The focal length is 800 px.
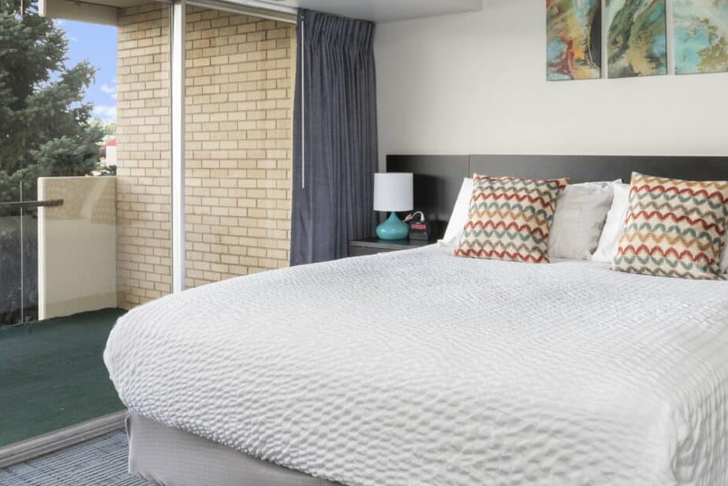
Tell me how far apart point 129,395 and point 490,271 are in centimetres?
137

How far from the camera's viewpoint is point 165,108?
403 cm

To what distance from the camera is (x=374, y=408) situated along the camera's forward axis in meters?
2.07

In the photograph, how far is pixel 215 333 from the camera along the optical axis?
8.23 ft

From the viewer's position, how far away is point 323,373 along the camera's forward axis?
86.4 inches

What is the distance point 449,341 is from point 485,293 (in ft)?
2.08

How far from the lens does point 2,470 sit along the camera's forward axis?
11.5 ft

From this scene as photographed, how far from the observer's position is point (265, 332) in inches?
95.0

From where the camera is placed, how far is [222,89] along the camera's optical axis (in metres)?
4.46

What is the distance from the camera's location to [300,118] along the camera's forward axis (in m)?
4.46

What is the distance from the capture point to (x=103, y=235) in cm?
396

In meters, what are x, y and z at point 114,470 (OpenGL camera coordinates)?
(-0.95, -0.87, -3.45)

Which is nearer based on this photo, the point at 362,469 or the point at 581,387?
the point at 581,387

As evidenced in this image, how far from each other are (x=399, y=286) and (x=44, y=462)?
170cm

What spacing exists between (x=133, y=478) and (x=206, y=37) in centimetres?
215

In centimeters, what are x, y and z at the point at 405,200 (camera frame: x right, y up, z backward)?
(25, 25, -452)

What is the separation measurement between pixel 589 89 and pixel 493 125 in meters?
0.63

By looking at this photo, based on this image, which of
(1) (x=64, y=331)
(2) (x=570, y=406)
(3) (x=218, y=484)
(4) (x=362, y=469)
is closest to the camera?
(2) (x=570, y=406)

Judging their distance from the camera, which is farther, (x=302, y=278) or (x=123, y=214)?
(x=123, y=214)

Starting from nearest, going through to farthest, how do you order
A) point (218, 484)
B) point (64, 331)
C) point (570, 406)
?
point (570, 406)
point (218, 484)
point (64, 331)

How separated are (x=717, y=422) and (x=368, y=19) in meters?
3.54

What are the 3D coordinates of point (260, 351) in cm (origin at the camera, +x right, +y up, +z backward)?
(-27, -29, -236)

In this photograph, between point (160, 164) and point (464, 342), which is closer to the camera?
point (464, 342)
